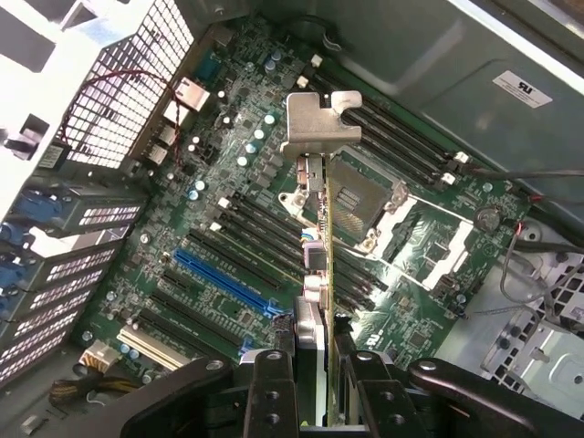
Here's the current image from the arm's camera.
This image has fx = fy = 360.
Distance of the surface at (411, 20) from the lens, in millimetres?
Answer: about 203 millimetres
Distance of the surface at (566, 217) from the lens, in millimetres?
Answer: about 319 millimetres
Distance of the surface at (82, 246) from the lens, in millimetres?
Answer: about 237 millimetres
